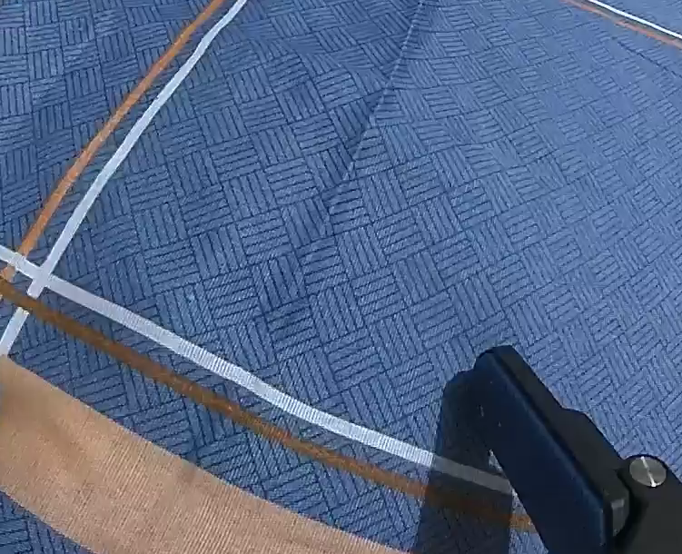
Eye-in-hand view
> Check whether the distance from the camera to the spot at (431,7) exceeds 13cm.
yes
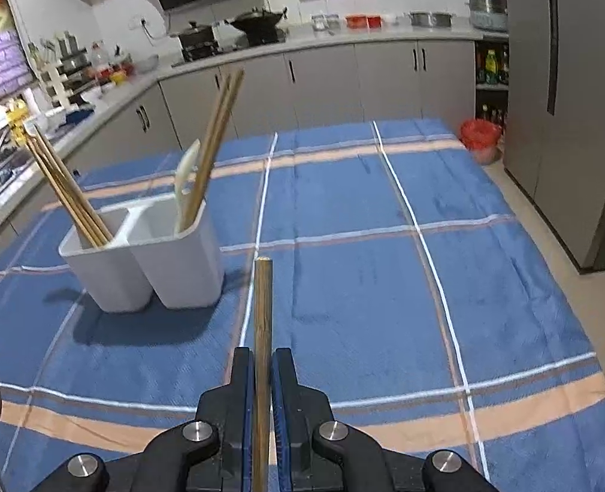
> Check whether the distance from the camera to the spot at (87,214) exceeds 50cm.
no
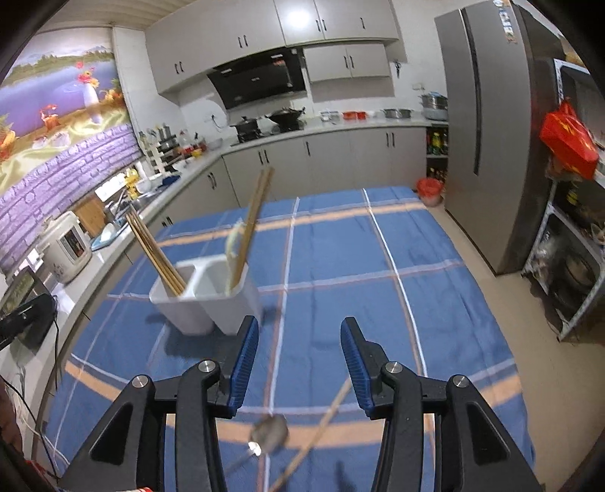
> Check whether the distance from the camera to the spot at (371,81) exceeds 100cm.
yes
